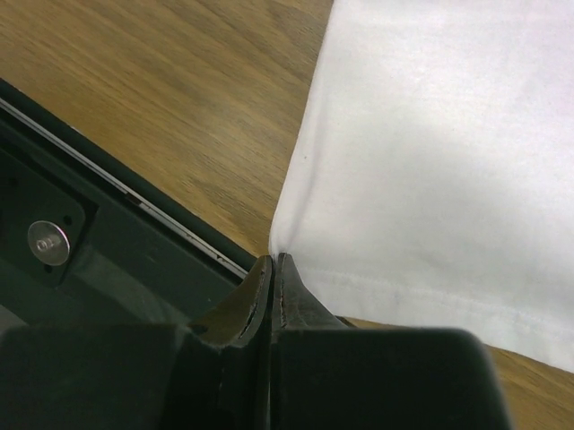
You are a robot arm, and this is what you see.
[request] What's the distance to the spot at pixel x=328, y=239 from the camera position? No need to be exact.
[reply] 18 centimetres
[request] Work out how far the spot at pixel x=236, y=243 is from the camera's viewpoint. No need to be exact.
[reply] 20 centimetres
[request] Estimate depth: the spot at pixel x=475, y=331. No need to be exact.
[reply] 19 centimetres
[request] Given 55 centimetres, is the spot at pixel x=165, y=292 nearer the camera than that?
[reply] yes
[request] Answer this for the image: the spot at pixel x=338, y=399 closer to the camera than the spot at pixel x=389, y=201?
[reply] yes
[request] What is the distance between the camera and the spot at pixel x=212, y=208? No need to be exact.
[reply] 20 centimetres
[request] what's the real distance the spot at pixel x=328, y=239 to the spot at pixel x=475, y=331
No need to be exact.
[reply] 9 centimetres
